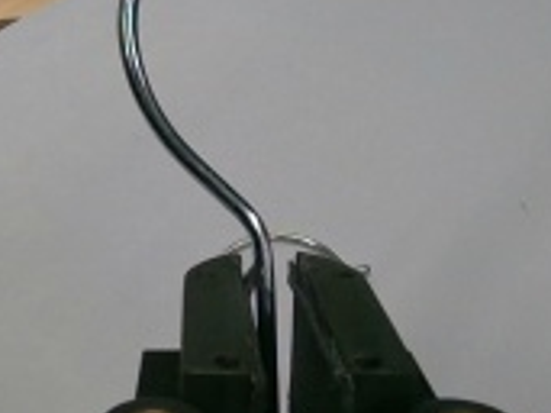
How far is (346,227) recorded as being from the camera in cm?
24.3

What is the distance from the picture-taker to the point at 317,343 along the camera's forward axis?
0.090 meters

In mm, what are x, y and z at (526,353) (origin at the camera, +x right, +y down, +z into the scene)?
(75, 44, 215)

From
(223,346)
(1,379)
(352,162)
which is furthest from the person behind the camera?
(352,162)

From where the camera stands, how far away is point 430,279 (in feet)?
0.759

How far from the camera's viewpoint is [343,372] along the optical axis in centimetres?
8.0

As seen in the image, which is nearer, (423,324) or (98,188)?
(423,324)

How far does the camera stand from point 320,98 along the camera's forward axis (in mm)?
287

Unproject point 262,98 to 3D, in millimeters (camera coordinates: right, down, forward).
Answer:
(-6, -42, 284)

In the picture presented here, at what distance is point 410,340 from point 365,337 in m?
0.133

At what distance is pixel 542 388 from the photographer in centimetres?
20.8

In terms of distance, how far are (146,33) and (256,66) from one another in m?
0.052

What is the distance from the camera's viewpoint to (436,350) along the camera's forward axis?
0.213m

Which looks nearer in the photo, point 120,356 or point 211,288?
point 211,288

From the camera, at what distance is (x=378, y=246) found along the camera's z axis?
238 millimetres

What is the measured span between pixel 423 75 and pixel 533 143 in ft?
0.172
